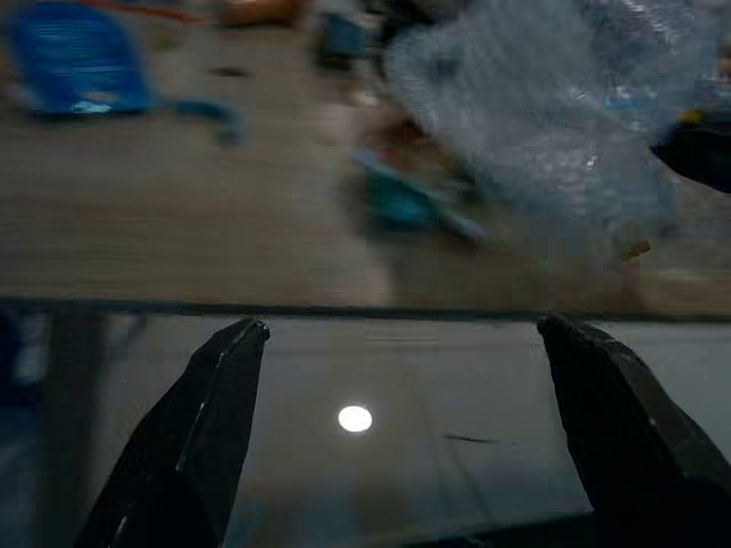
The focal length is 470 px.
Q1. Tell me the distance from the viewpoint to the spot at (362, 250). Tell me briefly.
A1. 277 millimetres from the camera.

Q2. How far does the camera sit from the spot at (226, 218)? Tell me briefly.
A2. 274 millimetres or so.

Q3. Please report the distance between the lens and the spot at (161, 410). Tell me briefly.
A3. Roughly 80 millimetres.

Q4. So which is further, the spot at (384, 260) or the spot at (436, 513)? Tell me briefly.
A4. I think the spot at (436, 513).

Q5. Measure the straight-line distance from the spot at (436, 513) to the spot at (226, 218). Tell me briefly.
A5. It comes to 778 millimetres.

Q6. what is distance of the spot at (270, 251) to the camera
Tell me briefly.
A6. About 261 millimetres from the camera.

